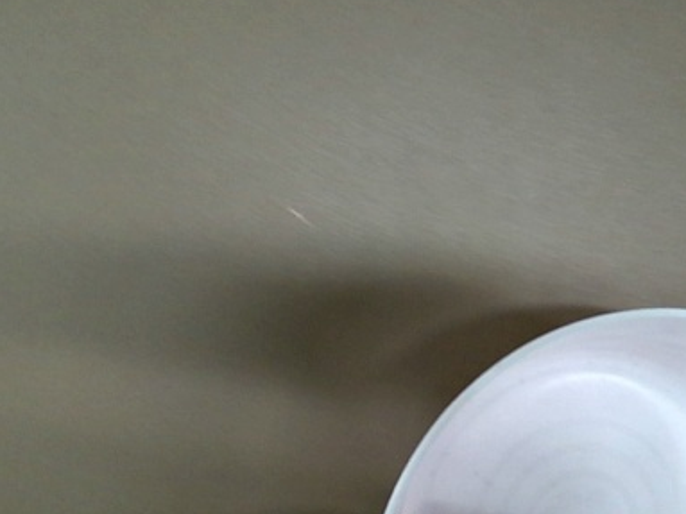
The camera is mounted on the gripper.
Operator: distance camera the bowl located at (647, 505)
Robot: The camera is 6.4 in from the bowl located at (647, 505).
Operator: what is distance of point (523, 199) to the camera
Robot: 6.8 in.
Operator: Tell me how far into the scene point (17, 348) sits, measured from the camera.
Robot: It's roughly 7.4 in from the lens.
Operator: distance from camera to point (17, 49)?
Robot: Roughly 7.4 in.
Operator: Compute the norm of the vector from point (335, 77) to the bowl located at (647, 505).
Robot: approx 5.2 in
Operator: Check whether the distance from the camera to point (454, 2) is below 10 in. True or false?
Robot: true
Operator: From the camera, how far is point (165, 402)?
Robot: I'd say 7.2 in.
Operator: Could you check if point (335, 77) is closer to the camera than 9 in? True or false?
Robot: true
